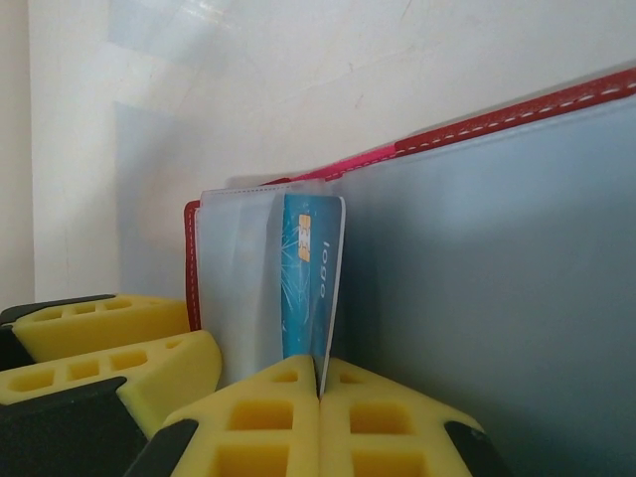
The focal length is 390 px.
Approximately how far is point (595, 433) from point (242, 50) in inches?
5.95

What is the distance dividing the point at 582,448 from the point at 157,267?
7.54 inches

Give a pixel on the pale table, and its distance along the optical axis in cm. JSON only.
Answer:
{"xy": [248, 79], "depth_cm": 14.3}

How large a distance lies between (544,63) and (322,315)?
66mm

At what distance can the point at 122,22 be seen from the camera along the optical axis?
0.249m

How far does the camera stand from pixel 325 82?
0.374 feet

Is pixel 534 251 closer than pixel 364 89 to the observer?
Yes

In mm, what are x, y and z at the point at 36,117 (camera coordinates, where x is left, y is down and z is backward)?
(368, -159, -508)

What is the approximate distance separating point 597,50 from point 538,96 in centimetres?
1.1

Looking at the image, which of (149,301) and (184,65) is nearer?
(149,301)

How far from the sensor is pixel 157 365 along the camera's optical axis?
110 millimetres

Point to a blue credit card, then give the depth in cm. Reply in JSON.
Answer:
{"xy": [309, 288], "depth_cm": 9.4}

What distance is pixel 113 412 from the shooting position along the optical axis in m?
0.098

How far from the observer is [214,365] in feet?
0.431

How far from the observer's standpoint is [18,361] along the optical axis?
0.135m

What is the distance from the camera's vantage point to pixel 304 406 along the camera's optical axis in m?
0.068

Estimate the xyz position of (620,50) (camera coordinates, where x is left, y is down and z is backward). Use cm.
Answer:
(-5.0, -3.1, -6.4)

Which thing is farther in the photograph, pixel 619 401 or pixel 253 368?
pixel 253 368

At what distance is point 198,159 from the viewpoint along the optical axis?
0.566 ft
